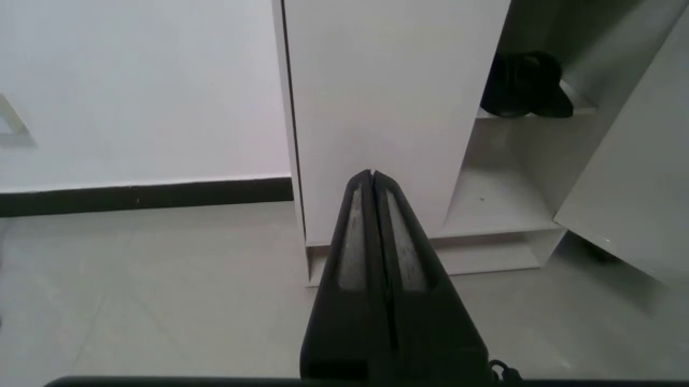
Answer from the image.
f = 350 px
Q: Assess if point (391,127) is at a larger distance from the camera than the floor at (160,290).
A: no
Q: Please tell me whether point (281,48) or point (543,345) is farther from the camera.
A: point (543,345)
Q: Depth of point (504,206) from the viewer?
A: approx. 68.1 centimetres
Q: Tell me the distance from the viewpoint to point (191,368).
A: approx. 59.8 centimetres
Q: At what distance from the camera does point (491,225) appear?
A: approx. 65.0 centimetres
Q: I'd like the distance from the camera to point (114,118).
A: approx. 69.4 centimetres
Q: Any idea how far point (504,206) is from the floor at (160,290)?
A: approx. 69.3 centimetres
